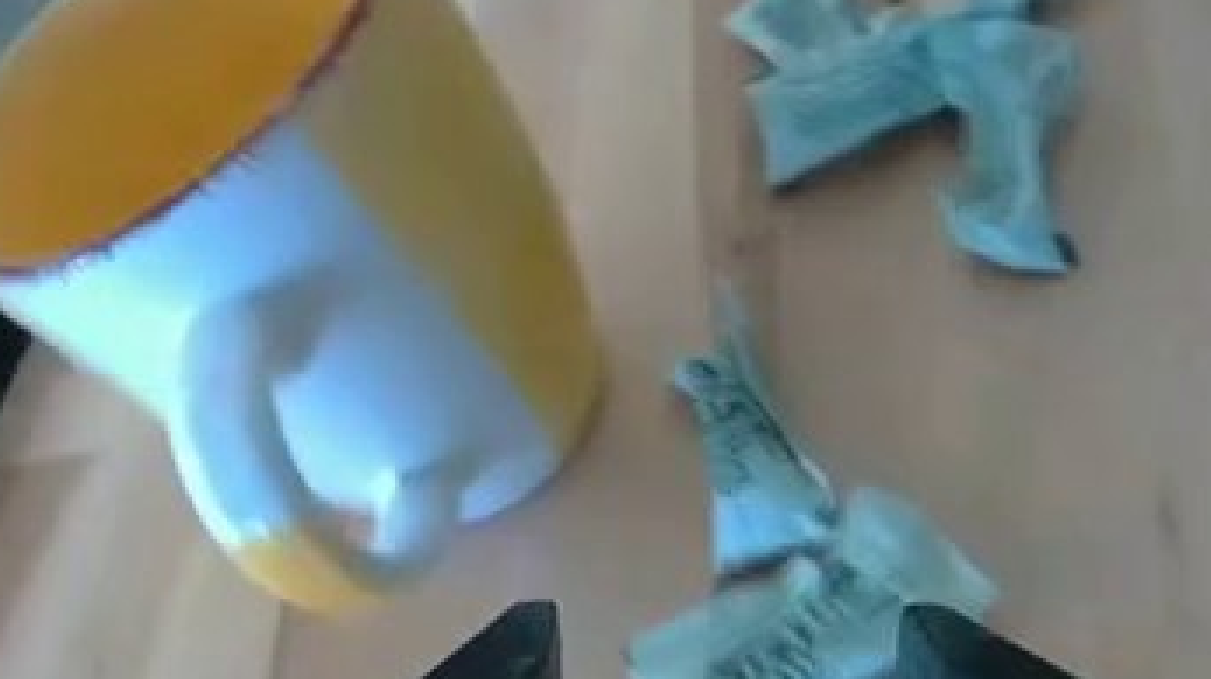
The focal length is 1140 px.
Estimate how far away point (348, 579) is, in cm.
16.0
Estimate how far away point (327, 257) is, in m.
0.159
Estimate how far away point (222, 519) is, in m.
0.151
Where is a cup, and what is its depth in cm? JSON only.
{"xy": [243, 201], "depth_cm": 14.7}
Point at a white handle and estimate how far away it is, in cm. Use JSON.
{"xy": [250, 491], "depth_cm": 15.0}
